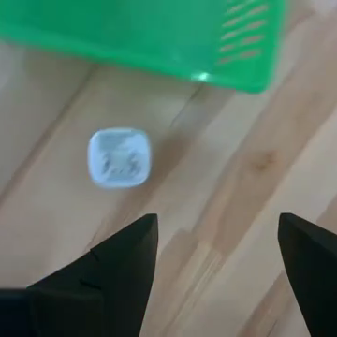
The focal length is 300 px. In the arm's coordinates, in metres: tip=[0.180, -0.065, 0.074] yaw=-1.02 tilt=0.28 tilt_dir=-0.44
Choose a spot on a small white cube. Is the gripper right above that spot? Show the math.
Small white cube: pixel (118, 159)
Going straight down, the gripper lands at: (177, 176)
Error right in the picture ≈ -0.036 m
Error up in the picture ≈ 0.016 m
Picture right, in the arm's axes = (cos(yaw), sin(yaw)) = (cos(-1.02), sin(-1.02)) = (0.523, -0.852)
Picture up, in the arm's axes = (-sin(yaw), cos(yaw)) = (0.852, 0.523)
Move = error right × picture right + error up × picture up = -0.036 × (0.523, -0.852) + 0.016 × (0.852, 0.523) = (-0.005, 0.039) m
Target = tip + move = (0.180, -0.065) + (-0.005, 0.039) = (0.175, -0.026) m
Length of the move = √((-0.005)² + 0.039²) = 0.039 m
Lined up (within 0.02 m)? 0.039 ≥ 0.02, so no
